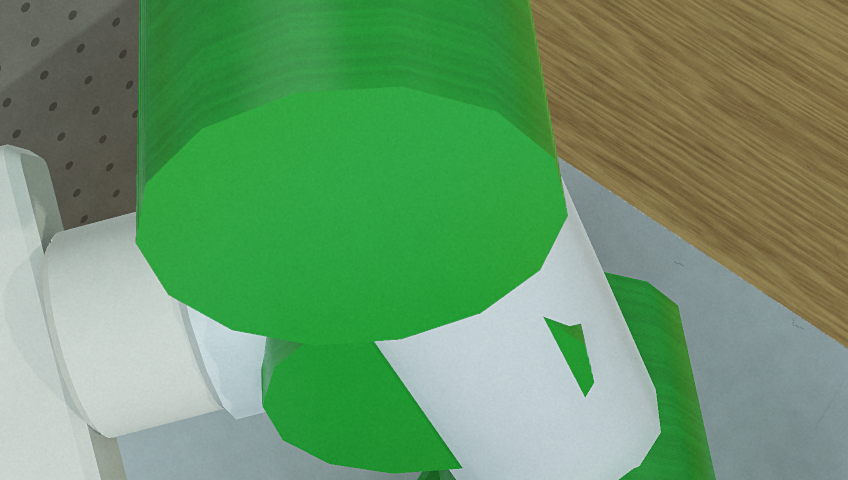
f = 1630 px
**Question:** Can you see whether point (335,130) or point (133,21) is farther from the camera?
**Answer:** Point (133,21)

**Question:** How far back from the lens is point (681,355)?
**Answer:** 0.614m

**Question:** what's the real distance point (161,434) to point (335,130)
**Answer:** 0.407m

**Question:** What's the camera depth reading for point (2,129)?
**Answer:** 1.010m

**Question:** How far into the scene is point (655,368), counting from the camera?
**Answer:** 0.593m

